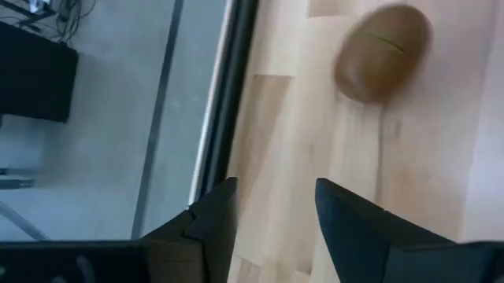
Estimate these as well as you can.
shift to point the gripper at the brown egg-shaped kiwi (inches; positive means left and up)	(-3, 2)
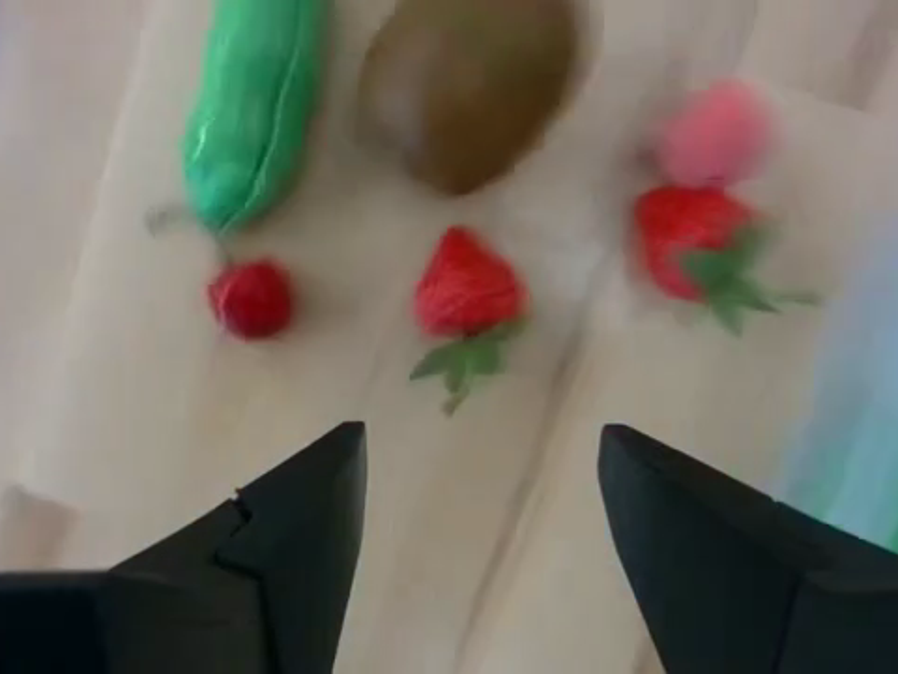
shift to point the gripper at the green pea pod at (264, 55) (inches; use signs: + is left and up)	(2, 3)
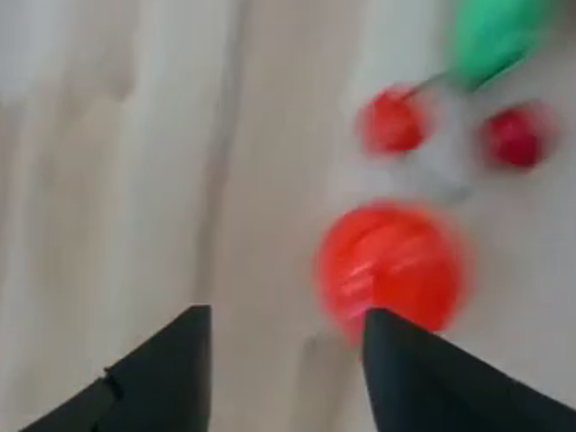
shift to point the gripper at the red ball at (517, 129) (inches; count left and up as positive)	(-4, 1)
